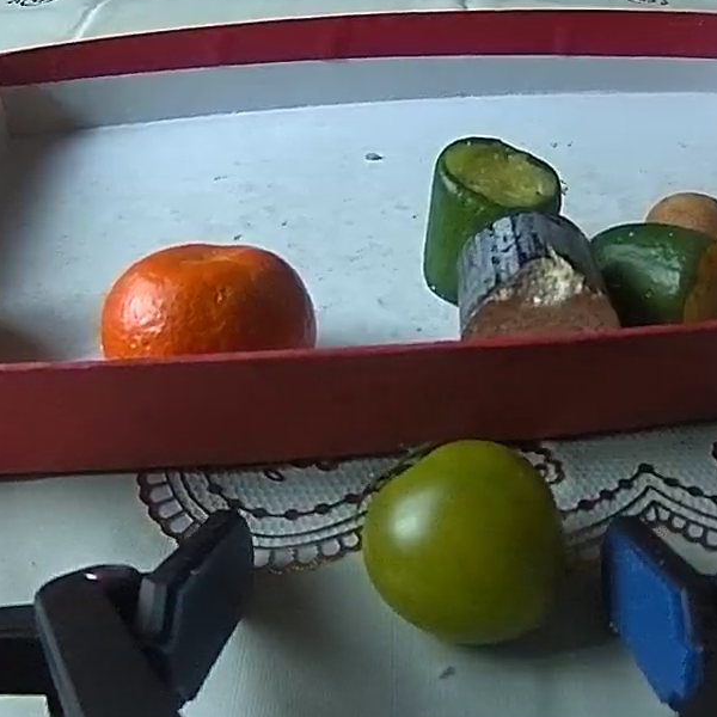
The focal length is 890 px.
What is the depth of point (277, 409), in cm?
17.0
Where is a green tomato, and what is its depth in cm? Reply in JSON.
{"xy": [466, 551], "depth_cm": 13.7}
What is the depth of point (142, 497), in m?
0.17
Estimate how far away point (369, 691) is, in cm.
14.2
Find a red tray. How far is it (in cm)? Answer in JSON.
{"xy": [287, 135], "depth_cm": 30.3}
